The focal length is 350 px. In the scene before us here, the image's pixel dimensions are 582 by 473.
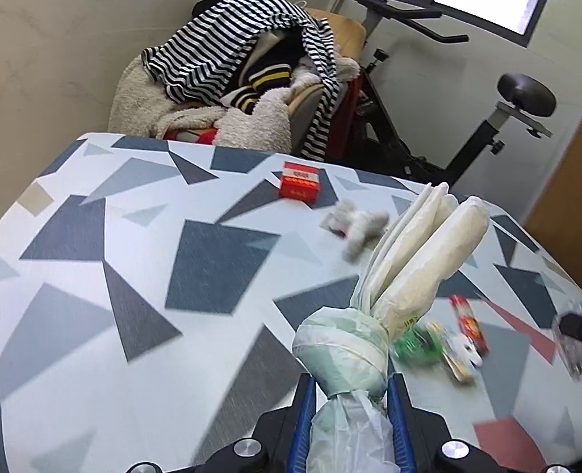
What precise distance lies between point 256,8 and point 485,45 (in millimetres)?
892

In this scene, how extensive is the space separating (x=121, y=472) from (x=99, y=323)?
0.13 metres

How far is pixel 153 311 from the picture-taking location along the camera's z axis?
292mm

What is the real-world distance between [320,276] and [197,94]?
0.71m

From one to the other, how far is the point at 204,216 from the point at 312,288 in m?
0.17

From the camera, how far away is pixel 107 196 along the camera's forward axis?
427 millimetres

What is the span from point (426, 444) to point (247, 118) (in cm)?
79.9

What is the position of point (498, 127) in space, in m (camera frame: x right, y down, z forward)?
(0.640, -0.379, 0.942)

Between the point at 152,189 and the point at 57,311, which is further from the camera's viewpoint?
the point at 152,189

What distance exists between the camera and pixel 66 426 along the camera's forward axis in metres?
0.19

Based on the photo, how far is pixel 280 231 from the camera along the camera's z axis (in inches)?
17.05

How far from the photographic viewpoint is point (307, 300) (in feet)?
1.12

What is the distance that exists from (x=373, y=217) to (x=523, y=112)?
916 mm

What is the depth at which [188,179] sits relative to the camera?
503mm

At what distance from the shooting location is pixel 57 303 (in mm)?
273

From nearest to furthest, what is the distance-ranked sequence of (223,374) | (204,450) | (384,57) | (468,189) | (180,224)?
1. (204,450)
2. (223,374)
3. (180,224)
4. (384,57)
5. (468,189)

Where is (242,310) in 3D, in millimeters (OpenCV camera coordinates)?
(-45, 67, 314)

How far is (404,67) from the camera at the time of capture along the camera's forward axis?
52.08 inches

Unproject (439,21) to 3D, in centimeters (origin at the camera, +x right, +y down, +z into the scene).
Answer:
(55.3, -92.7, 116.0)

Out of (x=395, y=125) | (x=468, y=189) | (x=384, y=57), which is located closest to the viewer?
(x=384, y=57)

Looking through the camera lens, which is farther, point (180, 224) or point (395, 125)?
point (395, 125)

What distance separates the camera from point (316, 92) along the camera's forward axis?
769 millimetres

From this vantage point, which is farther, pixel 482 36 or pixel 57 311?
pixel 482 36
